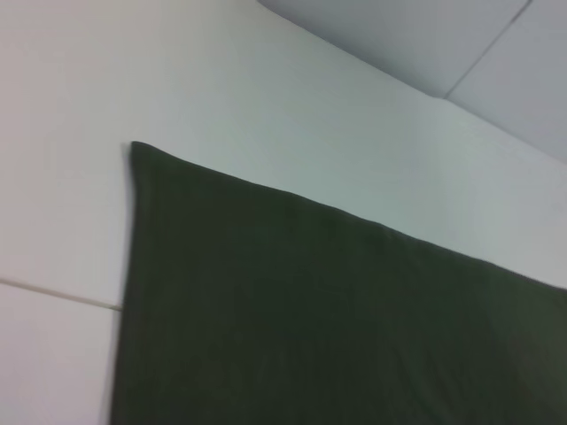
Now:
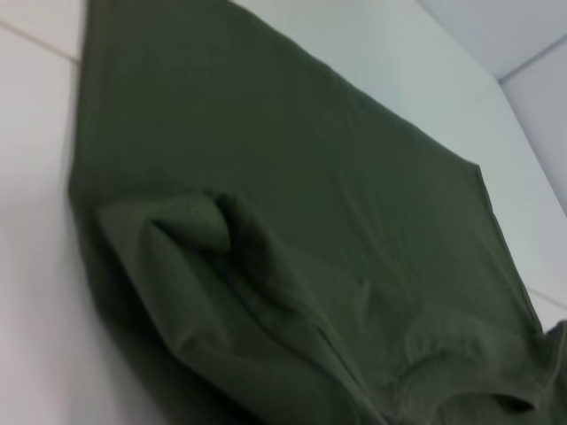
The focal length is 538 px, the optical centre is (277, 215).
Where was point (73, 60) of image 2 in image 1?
[116, 308]
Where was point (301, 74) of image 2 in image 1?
[351, 242]
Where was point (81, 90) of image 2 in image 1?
[122, 339]
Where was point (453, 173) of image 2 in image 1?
[542, 306]
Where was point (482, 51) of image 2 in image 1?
[559, 147]
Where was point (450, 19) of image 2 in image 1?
[516, 124]
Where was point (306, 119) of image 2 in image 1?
[359, 293]
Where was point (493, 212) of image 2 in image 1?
out of view
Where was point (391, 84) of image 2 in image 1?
[455, 219]
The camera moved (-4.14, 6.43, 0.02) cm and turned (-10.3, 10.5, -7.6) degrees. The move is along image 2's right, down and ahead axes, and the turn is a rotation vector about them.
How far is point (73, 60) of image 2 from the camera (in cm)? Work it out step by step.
Match in image 1: (116, 308)
Lens distortion: small
Corrected for the turn = (116, 308) rotated by (10.3, -10.5, 7.6) degrees = (-2, 183)
Parallax in y = 183 − 60 = 123 px
Pixels from centre = 183 − 215 = -32 px
Depth = (focal length × move down − pixels from centre × move ahead) ÷ parallax = (538 × 6.43 − (-32) × 0.02) ÷ 123 = (3459.34 − (-0.64)) ÷ 123 = 3459.98 ÷ 123 = 28.1 cm
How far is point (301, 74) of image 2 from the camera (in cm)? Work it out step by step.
Match in image 1: (351, 242)
Lens distortion: small
Corrected for the turn = (351, 242) rotated by (10.3, -10.5, 7.6) degrees = (254, 148)
Parallax in y = 148 − 74 = 74 px
Pixels from centre = 148 − 215 = -67 px
Depth = (focal length × move down − pixels from centre × move ahead) ÷ parallax = (538 × 6.43 − (-67) × 0.02) ÷ 74 = (3459.34 − (-1.34)) ÷ 74 = 3460.68 ÷ 74 = 46.8 cm
